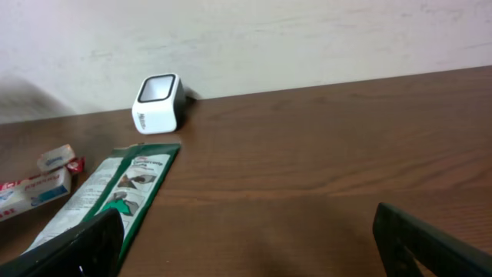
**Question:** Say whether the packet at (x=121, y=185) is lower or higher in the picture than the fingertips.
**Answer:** higher

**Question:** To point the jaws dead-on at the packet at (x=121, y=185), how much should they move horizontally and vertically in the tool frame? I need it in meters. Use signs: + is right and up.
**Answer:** (-0.178, -0.142)

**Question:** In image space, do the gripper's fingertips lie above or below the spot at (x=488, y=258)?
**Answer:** above

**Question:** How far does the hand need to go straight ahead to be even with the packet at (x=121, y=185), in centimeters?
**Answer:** 22.5

